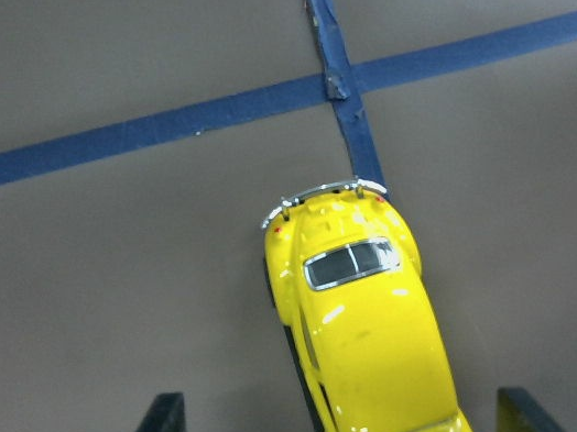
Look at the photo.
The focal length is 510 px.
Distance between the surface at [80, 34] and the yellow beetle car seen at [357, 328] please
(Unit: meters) 0.13m
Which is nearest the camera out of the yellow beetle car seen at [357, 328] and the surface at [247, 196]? the yellow beetle car seen at [357, 328]
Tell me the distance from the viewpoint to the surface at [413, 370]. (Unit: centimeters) 14cm
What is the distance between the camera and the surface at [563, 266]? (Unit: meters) 0.18m
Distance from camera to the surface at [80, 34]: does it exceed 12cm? yes
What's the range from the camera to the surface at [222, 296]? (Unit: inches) 7in
